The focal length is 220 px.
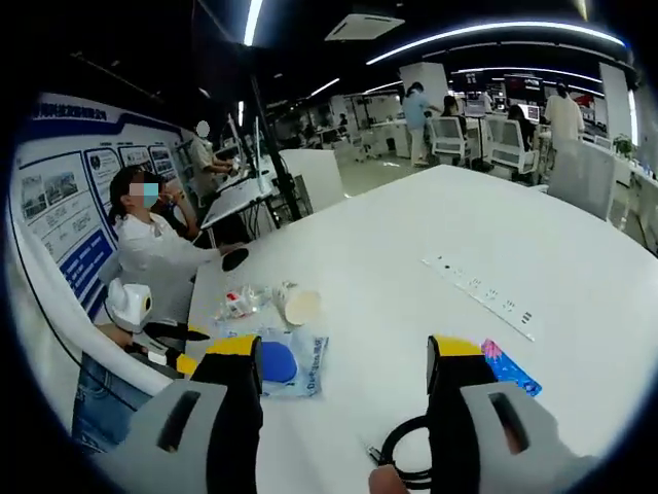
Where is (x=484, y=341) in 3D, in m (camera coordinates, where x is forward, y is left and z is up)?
(0.246, -0.216, -0.150)

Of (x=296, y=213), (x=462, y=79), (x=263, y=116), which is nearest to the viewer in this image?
(x=263, y=116)

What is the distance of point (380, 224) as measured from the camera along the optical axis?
60.9 centimetres

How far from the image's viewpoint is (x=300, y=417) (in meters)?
0.224

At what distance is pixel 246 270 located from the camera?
22.86 inches

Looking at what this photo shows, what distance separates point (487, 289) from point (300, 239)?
1.699 feet

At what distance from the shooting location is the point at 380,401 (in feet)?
0.737

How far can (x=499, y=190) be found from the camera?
0.609 m

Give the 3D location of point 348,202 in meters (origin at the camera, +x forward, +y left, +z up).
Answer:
(0.811, -0.030, 0.145)

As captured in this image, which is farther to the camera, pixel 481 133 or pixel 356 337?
pixel 481 133

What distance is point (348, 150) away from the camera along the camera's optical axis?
15.452ft

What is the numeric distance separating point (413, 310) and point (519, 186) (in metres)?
0.696

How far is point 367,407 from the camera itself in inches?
8.76

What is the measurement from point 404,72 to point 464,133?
336.0 centimetres

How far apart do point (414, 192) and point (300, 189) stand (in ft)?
5.143

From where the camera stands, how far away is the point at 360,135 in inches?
184.04

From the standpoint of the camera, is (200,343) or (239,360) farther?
(200,343)
